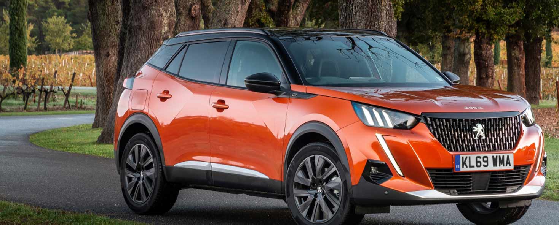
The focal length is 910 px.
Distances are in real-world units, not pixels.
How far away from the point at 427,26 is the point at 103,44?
18.1 meters

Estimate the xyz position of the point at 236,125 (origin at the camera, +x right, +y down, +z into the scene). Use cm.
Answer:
(-39, 12, 840)

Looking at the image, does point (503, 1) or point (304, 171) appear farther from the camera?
point (503, 1)

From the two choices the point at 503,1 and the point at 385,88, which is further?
the point at 503,1

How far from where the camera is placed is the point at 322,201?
25.0ft

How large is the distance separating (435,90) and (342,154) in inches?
47.5

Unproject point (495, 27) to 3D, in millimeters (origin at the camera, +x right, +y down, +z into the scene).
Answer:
(8086, -3176, 34064)

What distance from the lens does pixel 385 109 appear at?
720 centimetres

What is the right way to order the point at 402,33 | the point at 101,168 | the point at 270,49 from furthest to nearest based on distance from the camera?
the point at 402,33, the point at 101,168, the point at 270,49

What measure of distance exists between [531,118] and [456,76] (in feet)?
3.93

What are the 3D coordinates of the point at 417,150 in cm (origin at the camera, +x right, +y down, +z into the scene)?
(107, 30, 708)

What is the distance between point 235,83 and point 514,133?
266 cm

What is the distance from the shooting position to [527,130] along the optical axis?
764 cm

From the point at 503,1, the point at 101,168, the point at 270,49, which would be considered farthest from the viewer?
the point at 503,1

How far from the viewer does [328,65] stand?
8294 mm

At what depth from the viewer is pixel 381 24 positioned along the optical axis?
14824 mm

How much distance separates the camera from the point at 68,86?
171 feet

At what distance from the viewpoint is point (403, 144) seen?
23.2 ft

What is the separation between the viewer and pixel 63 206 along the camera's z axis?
32.3 ft

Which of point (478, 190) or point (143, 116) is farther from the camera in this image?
point (143, 116)

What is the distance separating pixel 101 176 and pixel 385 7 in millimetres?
5323

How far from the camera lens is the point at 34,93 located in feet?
125

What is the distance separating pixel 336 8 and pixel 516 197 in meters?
34.7
